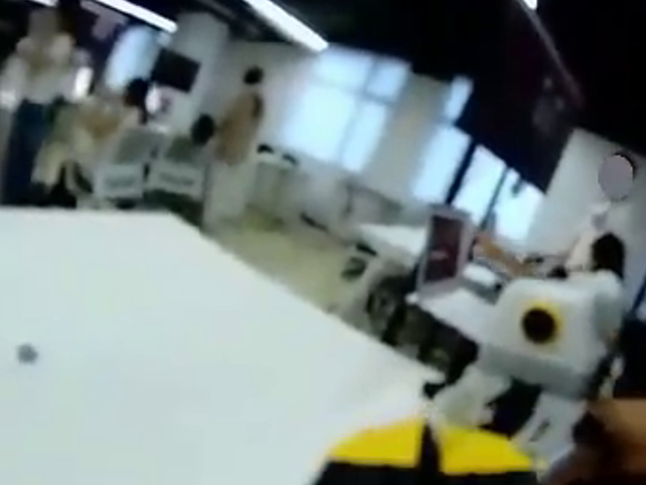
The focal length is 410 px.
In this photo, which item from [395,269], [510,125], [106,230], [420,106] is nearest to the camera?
[510,125]

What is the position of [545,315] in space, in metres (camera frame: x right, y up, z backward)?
(0.124, -0.043, -0.201)

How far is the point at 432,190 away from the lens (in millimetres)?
4351

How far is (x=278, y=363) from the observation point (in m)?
0.700

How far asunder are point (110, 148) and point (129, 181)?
0.291 m

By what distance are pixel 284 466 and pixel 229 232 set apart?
3.454 meters

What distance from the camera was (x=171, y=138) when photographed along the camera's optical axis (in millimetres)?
2896

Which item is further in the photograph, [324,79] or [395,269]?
[324,79]

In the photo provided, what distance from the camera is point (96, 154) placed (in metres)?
2.251

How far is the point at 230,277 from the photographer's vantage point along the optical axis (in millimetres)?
1000

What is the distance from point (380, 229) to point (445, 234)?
1.546 metres

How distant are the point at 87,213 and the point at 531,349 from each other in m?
1.139

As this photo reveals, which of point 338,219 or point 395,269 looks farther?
point 338,219

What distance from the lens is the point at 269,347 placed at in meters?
0.741

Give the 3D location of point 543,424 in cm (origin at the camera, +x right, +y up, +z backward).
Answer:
(13.1, -11.8, -20.7)

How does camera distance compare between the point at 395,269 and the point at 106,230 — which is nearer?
the point at 106,230

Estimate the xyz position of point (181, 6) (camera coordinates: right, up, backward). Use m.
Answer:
(-2.314, 3.318, -4.933)

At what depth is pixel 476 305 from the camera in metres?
1.087

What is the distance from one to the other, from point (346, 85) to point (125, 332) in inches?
188.26

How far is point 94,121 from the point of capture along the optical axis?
2.221 meters

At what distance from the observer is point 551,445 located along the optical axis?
0.192 m

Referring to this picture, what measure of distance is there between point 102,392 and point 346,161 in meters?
4.539

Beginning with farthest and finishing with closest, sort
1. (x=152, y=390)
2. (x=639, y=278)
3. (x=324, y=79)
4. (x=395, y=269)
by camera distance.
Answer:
(x=324, y=79), (x=639, y=278), (x=395, y=269), (x=152, y=390)
